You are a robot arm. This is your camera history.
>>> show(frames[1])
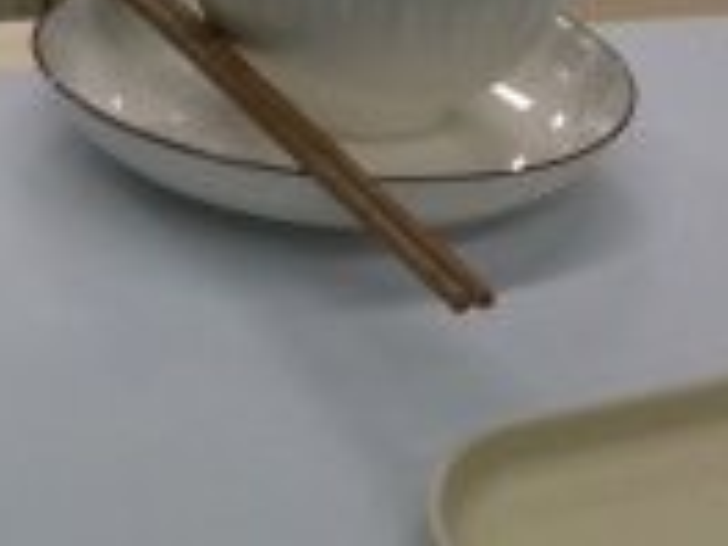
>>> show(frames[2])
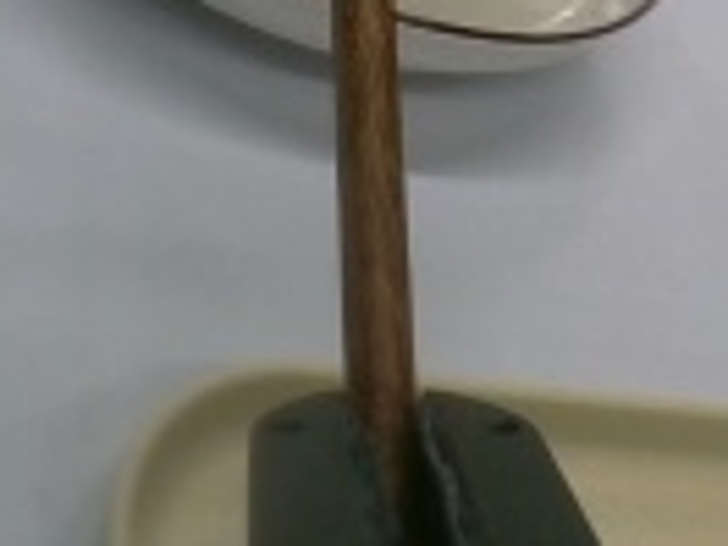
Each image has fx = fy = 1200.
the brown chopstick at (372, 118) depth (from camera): 4.8 inches.
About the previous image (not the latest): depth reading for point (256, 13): 13.2 inches.
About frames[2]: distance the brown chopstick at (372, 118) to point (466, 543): 2.0 inches.
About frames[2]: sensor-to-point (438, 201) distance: 10.0 inches.
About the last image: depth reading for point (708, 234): 11.3 inches.
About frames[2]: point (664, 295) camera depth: 10.4 inches.
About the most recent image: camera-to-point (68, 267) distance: 7.9 inches.
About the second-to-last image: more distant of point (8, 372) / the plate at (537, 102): The plate at (537, 102).
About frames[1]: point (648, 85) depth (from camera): 17.9 inches.
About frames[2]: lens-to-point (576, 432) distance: 8.5 inches.
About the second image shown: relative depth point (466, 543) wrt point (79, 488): -3.5 inches.
